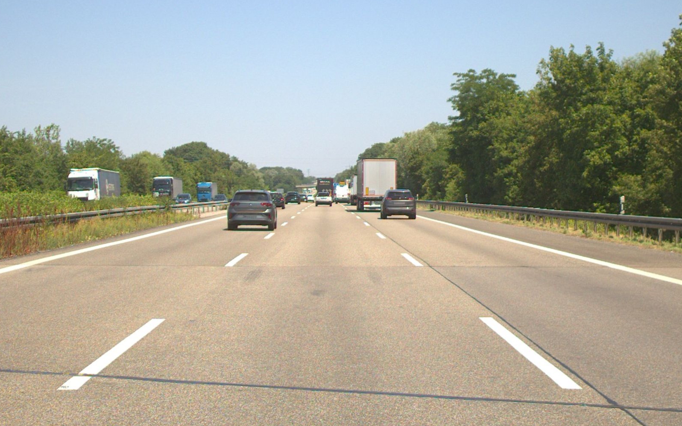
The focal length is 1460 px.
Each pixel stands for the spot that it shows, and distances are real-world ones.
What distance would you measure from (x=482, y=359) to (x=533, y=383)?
1.59m

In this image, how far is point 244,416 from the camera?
31.1 ft

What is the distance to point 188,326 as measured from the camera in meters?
15.5

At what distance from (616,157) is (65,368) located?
62594 mm

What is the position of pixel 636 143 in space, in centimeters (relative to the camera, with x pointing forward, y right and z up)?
(7271, 1470, 344)

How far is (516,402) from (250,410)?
186 centimetres

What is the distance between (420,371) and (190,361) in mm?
1969

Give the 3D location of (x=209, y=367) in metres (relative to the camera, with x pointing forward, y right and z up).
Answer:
(12.05, -1.08, -1.26)

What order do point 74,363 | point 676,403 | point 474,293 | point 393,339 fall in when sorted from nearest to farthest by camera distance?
point 676,403 → point 74,363 → point 393,339 → point 474,293

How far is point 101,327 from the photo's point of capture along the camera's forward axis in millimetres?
15431

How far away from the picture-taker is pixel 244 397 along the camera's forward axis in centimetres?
1034

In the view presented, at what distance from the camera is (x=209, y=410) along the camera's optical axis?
9814 mm

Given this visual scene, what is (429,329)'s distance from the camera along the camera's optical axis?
15.3 metres

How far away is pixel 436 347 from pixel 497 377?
2.13 m

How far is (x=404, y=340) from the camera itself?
14242 millimetres

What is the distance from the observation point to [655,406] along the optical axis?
1007 centimetres

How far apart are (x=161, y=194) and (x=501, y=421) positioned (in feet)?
195

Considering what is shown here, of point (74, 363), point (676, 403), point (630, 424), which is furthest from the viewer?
point (74, 363)

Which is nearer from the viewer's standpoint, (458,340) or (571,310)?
(458,340)

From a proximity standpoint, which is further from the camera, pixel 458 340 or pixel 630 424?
pixel 458 340

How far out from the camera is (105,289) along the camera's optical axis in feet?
68.2

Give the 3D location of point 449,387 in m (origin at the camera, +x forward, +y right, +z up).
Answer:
(10.91, 0.81, -1.29)

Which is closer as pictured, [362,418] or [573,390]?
[362,418]
